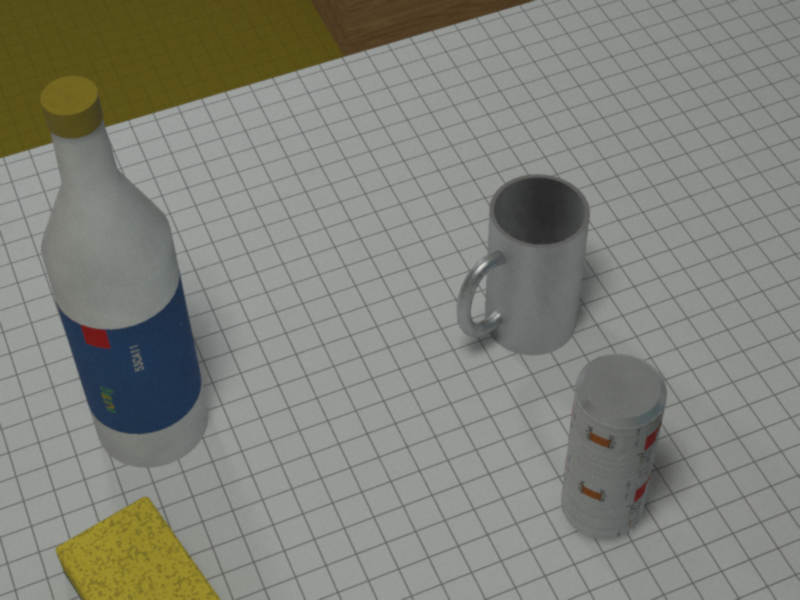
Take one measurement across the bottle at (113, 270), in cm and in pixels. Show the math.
Real span ≈ 7.4 cm
Edges: (52, 290), (175, 252)
Span in pixels = √((175 - 52)² + (290 - 252)²) = 129 px
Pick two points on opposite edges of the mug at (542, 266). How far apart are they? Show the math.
Real span ≈ 6.7 cm
Edges: (488, 248), (581, 279)
Span in pixels = √((581 - 488)² + (279 - 248)²) = 98 px
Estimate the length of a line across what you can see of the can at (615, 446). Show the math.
Real span ≈ 5.1 cm
Edges: (569, 437), (654, 454)
Span in pixels = √((654 - 569)² + (454 - 437)²) = 87 px
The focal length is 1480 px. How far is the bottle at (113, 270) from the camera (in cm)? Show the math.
Depth = focal length · real span / span in pixels = 1480 · 7.4 / 129 = 84.9 cm
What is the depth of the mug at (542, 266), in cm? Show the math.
Depth = focal length · real span / span in pixels = 1480 · 6.7 / 98 = 101.2 cm
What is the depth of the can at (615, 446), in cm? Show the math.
Depth = focal length · real span / span in pixels = 1480 · 5.1 / 87 = 86.8 cm
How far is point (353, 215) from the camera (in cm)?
112.8
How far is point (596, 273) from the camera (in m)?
1.088
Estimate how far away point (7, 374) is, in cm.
103.8
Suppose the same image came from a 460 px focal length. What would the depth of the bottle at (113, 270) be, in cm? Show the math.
Depth = focal length · real span / span in pixels = 460 · 7.4 / 129 = 26.4 cm
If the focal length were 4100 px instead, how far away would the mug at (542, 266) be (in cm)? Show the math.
Depth = focal length · real span / span in pixels = 4100 · 6.7 / 98 = 280.3 cm
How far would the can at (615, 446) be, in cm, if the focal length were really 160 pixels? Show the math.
Depth = focal length · real span / span in pixels = 160 · 5.1 / 87 = 9.4 cm
